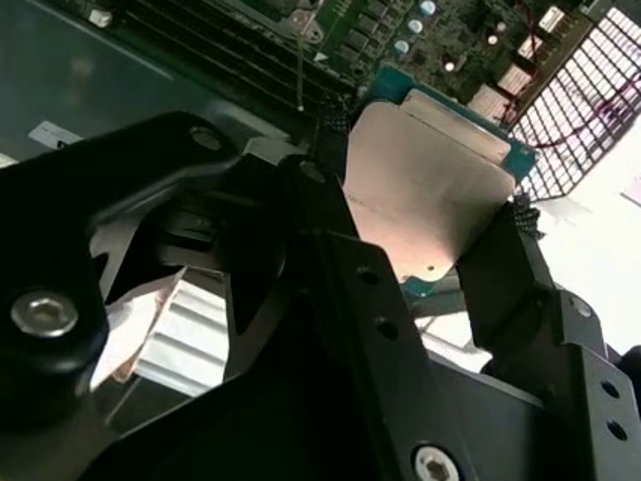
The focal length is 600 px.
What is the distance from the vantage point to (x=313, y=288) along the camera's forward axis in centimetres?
8.5

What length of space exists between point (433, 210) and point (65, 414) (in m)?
0.100

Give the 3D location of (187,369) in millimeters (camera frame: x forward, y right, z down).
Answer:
(553, -119, 116)

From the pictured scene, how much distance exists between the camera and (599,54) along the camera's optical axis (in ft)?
0.876

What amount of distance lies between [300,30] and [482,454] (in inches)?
11.82

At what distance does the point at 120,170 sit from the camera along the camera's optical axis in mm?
91

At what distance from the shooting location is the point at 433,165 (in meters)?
0.139

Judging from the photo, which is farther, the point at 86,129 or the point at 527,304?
the point at 86,129

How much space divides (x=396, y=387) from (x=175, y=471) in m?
0.026

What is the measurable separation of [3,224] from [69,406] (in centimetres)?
2.4

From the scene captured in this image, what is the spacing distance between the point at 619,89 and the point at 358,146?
155 millimetres

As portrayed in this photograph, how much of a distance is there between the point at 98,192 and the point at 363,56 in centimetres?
28.1

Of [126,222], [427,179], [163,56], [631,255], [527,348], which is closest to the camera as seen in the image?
[126,222]

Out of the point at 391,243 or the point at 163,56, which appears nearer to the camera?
the point at 391,243

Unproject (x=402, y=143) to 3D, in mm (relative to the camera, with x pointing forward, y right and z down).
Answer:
(137, 19, -23)

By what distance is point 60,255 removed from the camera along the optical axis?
0.241ft

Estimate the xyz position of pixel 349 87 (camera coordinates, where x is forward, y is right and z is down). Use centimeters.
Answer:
(35.3, 1.8, -9.1)

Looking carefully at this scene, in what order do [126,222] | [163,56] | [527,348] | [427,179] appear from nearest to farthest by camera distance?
[126,222]
[527,348]
[427,179]
[163,56]

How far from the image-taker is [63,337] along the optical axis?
2.53 inches

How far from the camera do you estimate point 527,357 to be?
0.360ft

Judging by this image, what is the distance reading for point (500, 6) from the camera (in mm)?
316

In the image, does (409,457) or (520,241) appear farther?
(520,241)

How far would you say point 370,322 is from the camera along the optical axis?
0.254 ft
